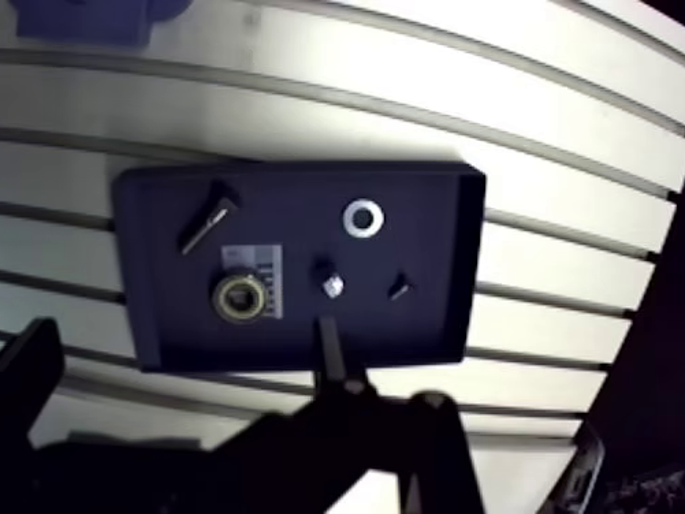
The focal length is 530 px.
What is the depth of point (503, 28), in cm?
26.7
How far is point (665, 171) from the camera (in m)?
0.300
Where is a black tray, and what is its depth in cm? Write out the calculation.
Location: (409, 331)
Opposite edges: (122, 269), (476, 262)
Size in the image = sqrt((476 - 122)^2 + (269 - 262)^2) = 354 px
Real size: about 21.1 cm
Distance = focal length * real size / size in the image = 530 * 21.1 / 354 = 31.6 cm
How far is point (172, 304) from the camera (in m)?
0.329
